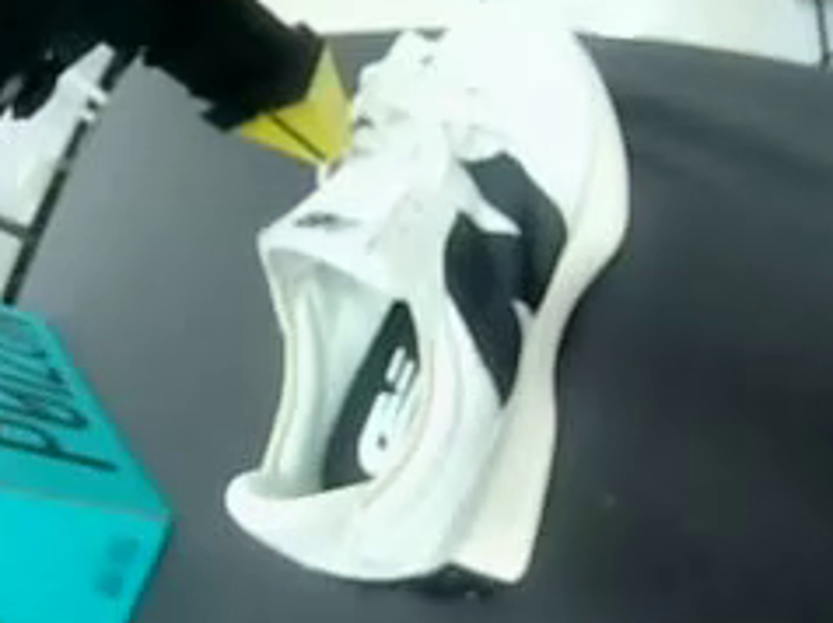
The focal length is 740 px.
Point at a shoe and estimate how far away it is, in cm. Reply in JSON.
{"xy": [442, 253], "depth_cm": 26.9}
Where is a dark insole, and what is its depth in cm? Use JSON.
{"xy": [372, 421], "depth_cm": 31.7}
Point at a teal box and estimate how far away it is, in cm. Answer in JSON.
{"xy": [8, 523], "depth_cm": 40.7}
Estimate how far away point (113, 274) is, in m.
0.667
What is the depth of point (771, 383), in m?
0.250
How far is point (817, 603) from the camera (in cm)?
21.7
